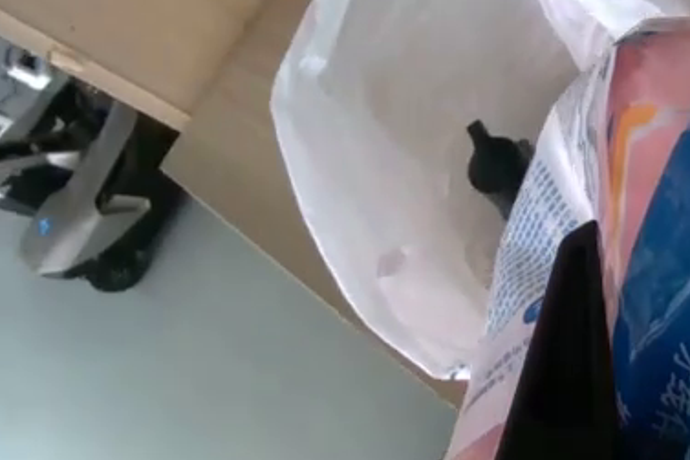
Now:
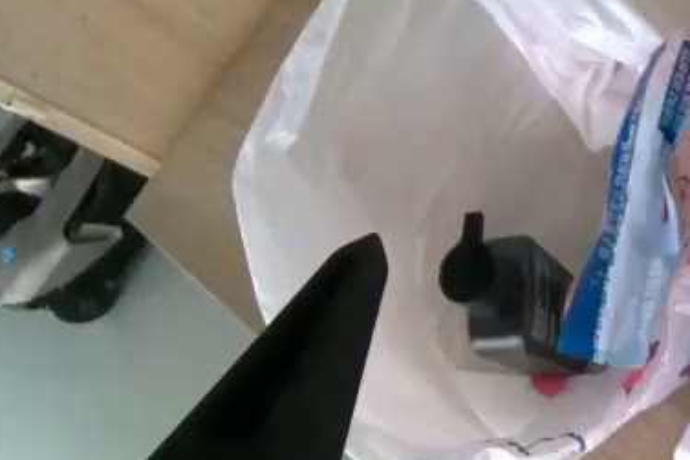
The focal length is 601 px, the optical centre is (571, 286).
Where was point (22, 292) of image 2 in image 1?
[60, 261]
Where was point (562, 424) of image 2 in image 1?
hidden
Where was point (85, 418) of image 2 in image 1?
[123, 383]
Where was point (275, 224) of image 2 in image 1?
[310, 145]
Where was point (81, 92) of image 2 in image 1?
[115, 45]
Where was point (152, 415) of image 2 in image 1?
[186, 378]
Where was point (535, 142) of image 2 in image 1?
[553, 71]
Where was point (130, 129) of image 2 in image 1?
[162, 82]
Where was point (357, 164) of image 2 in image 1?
[385, 91]
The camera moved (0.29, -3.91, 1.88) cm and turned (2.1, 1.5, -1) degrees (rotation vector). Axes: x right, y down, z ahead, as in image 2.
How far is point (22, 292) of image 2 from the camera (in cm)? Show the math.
Match in image 1: (60, 261)
Lens distortion: too large to triangulate
Depth ≈ 127.6 cm
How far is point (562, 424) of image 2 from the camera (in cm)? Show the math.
Match in image 1: hidden, so can't triangulate
Depth ≈ 32.0 cm
